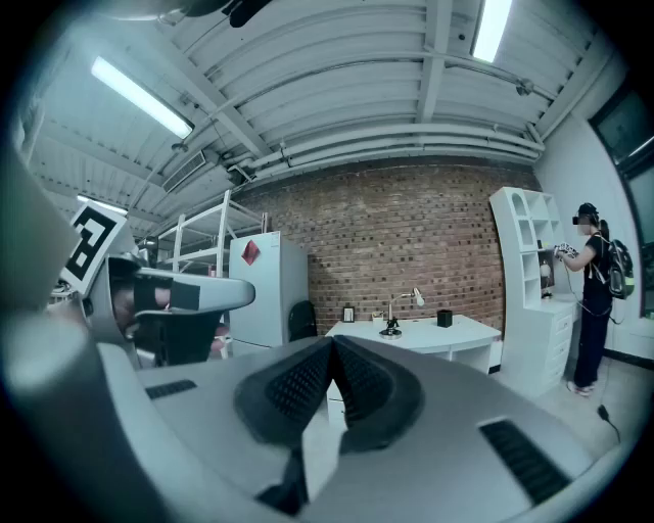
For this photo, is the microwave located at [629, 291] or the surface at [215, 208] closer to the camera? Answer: No microwave visible.
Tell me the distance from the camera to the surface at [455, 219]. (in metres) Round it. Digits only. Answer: 1.3
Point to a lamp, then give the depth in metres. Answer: [390, 332], 1.0 m
